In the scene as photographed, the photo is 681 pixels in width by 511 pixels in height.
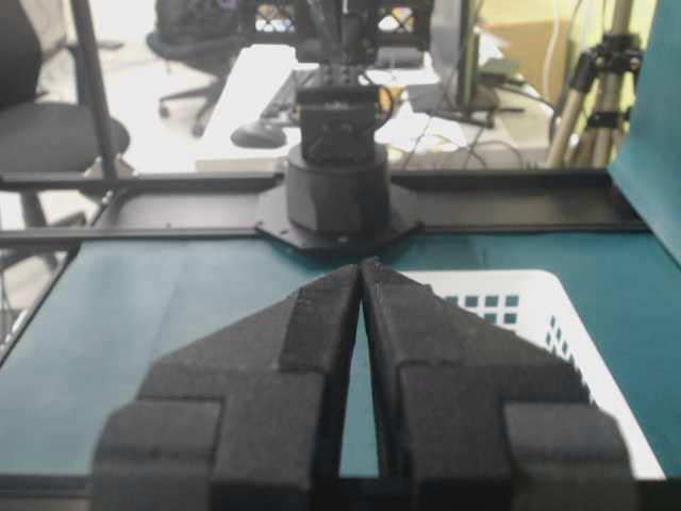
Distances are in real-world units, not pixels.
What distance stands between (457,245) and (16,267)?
1.450ft

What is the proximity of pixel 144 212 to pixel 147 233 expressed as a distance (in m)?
0.06

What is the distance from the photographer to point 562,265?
2.133ft

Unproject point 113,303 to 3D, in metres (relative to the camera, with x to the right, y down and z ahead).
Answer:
(-0.199, 0.035, 0.624)

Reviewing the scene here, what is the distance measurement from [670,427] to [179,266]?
44.7 centimetres

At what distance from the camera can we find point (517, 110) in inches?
46.62

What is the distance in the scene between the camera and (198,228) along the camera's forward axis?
0.73 meters

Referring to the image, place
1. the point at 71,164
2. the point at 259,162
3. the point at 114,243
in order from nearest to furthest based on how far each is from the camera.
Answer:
the point at 114,243
the point at 259,162
the point at 71,164

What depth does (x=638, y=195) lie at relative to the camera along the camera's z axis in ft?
2.39

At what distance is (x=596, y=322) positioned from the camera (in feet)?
1.88

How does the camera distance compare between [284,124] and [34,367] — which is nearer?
[34,367]

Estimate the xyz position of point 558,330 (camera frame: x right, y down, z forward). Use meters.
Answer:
(0.150, 0.044, 0.467)

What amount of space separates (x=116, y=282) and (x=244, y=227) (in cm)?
15.0

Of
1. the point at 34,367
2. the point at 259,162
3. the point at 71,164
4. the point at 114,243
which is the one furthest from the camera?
the point at 71,164

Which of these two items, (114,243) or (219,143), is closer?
(114,243)

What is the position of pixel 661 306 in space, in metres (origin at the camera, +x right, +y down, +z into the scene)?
(0.280, 0.036, 0.595)

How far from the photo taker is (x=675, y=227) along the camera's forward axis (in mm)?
652

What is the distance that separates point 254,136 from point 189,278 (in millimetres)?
419

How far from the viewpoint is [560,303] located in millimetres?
457

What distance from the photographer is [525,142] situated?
1081 millimetres

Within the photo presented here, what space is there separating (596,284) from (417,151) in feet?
1.53

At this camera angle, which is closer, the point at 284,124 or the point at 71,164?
the point at 284,124

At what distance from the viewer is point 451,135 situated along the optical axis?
1091 millimetres
